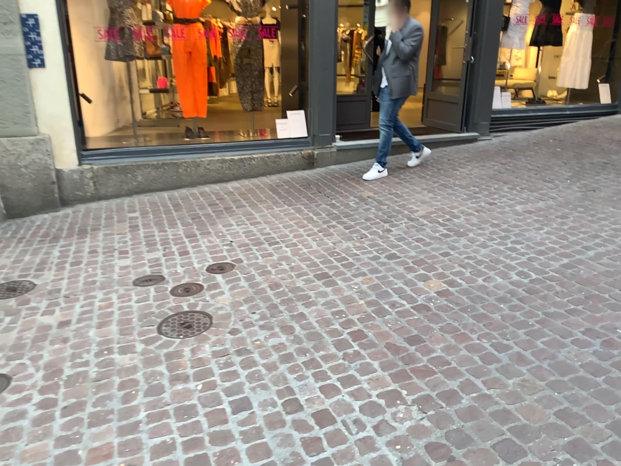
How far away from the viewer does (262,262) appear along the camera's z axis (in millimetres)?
3518

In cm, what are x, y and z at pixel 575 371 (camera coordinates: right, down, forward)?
(114, 58, 217)

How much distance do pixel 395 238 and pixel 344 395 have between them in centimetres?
183

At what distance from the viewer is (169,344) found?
101 inches

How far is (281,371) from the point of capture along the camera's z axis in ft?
7.59

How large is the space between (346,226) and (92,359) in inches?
86.4

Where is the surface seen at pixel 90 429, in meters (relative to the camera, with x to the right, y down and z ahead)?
(-0.84, 0.77, 2.01)

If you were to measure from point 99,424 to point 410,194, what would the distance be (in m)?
3.41

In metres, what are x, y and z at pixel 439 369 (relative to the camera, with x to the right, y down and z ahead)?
(0.59, 0.60, 2.26)

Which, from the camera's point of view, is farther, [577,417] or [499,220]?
[499,220]

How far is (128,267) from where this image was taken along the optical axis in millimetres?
3566

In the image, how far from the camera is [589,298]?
274 centimetres

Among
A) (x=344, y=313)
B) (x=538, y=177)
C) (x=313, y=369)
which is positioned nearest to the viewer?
(x=313, y=369)

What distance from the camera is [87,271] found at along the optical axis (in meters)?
3.52

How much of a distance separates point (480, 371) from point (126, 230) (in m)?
3.11

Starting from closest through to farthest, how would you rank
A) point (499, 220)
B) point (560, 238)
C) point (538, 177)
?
point (560, 238)
point (499, 220)
point (538, 177)

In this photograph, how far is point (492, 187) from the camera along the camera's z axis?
4742 mm

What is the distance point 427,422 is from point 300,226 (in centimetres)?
239

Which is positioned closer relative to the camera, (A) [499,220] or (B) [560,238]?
(B) [560,238]

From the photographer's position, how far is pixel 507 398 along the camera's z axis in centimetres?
205

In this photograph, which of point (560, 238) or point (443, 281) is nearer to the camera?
point (443, 281)

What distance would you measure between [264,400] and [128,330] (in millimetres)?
1007

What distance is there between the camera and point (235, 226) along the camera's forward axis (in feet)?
13.9
